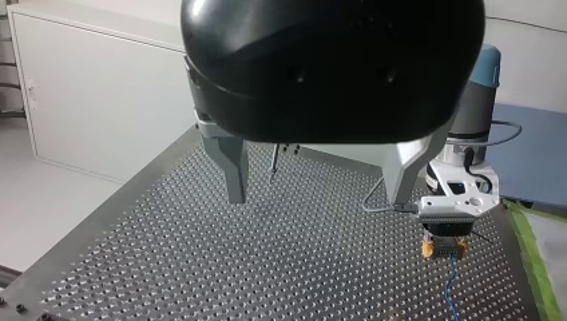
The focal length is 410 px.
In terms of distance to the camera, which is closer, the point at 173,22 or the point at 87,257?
the point at 87,257

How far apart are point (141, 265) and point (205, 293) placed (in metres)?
0.114

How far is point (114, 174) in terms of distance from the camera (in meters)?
1.877

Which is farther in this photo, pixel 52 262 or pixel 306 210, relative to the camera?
pixel 306 210

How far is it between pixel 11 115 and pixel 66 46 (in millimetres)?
797

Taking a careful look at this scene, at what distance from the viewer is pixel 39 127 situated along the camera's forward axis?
6.080 ft

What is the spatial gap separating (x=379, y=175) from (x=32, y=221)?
1.412 metres

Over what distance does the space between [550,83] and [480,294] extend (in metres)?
1.129

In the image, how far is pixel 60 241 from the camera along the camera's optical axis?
64.6cm

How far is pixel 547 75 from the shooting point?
4.837 feet

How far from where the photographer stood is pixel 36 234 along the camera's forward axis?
1.584 meters

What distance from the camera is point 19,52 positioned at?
1678 mm

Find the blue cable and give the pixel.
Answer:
(448, 286)

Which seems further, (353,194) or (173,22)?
(173,22)

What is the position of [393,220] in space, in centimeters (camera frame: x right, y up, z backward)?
(22.4, -9.9, -86.3)

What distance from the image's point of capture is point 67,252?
0.632 meters

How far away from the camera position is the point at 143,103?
1650 millimetres

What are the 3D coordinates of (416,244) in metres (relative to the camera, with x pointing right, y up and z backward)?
(0.253, -0.140, -0.803)
